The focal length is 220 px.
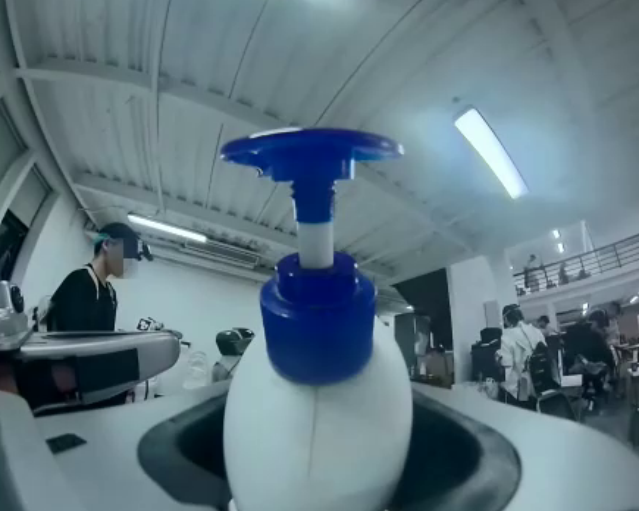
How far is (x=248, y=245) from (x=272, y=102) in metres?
2.625

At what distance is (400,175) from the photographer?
2118mm

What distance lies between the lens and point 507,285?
235.0 centimetres

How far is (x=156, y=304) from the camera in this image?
332.9 cm

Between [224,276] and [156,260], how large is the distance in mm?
1291

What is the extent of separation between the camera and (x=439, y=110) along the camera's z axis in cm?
142.2

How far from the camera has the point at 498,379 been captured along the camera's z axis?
2.107 m

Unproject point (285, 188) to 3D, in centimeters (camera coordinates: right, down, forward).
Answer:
(-38.4, -75.8, 246.7)

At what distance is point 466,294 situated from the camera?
11.138ft

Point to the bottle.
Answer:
[316, 436]

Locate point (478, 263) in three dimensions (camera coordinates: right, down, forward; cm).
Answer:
(336.3, 12.6, 406.7)

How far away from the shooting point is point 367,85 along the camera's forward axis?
1.359m

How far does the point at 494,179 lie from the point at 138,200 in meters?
4.140

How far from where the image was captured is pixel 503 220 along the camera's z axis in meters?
2.469

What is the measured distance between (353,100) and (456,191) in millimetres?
1504

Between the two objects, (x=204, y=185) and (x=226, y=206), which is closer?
(x=204, y=185)

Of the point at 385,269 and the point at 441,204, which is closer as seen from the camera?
the point at 441,204

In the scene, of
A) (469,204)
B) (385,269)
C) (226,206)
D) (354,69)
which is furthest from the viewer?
(385,269)
